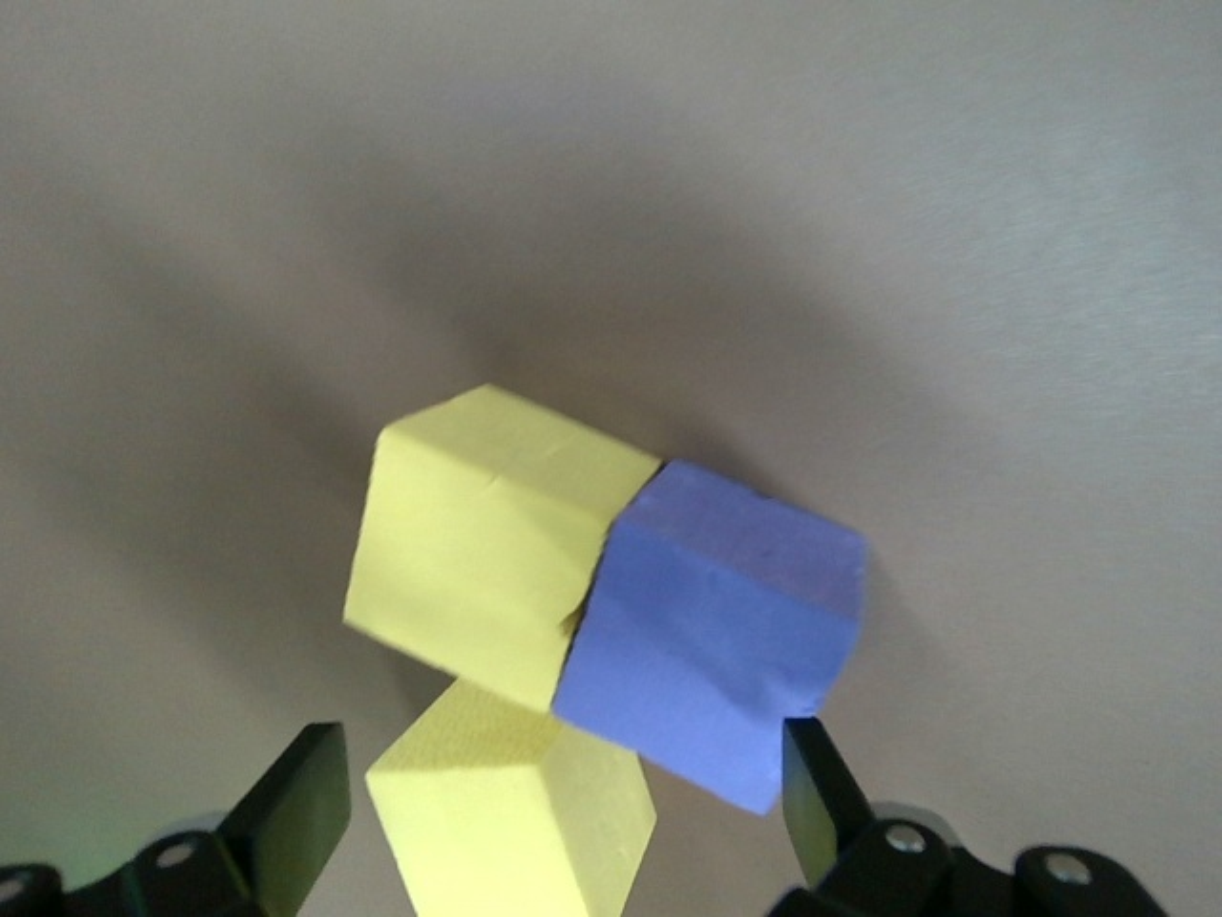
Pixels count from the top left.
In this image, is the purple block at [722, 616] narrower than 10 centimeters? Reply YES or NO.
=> YES
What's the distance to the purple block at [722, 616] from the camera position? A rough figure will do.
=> 17 centimeters
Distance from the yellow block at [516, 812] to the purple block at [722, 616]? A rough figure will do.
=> 8 centimeters
